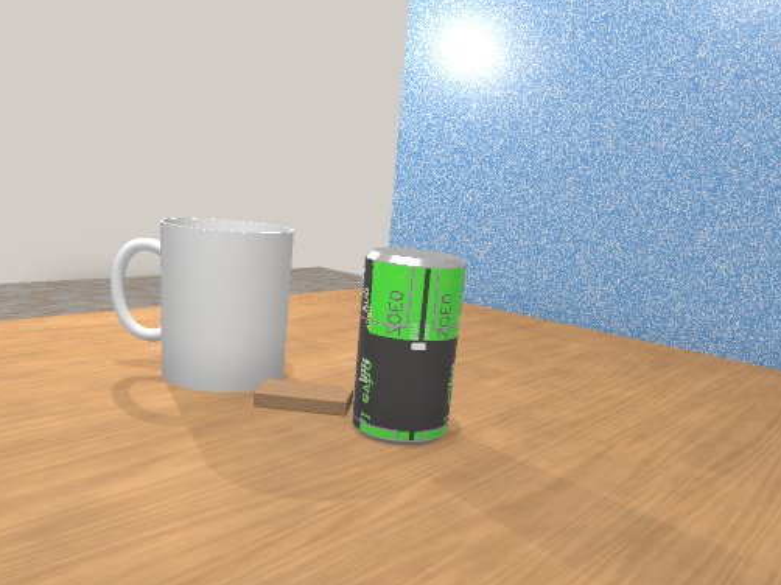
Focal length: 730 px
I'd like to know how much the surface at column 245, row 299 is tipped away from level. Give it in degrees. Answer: 89°.
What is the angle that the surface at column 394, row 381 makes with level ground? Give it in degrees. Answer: 90°.
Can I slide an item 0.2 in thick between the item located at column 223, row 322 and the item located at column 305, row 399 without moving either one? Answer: Yep.
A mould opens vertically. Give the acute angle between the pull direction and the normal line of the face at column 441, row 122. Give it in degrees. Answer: 90°.
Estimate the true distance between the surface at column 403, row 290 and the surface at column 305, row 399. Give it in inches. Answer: 4.8 in.
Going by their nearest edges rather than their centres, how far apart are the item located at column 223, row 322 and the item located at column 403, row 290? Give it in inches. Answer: 3.6 in.
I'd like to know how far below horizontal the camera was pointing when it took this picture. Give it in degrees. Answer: 9°.
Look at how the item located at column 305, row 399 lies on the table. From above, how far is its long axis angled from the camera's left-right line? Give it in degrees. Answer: 5°.
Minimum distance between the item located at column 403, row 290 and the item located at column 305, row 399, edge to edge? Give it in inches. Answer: 0.4 in.
